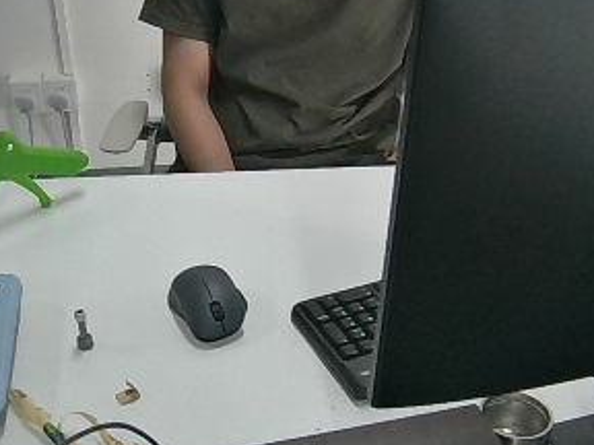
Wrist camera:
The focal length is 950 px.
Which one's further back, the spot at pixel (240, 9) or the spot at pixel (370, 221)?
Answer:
the spot at pixel (240, 9)
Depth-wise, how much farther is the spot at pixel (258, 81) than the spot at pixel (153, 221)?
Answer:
~0.424m
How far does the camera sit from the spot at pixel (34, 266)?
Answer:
~0.971m
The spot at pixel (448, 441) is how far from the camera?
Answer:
~0.715m
